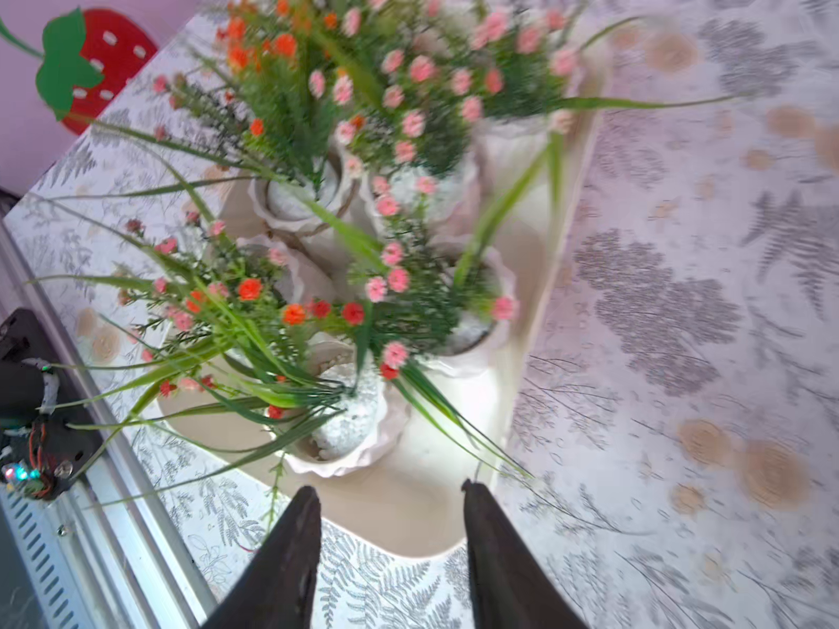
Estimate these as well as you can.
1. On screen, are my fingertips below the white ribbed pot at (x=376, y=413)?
yes
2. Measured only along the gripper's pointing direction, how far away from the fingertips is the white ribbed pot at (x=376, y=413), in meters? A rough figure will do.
0.11 m
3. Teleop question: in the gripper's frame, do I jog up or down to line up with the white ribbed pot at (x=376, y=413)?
down
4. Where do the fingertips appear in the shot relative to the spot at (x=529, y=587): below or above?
above
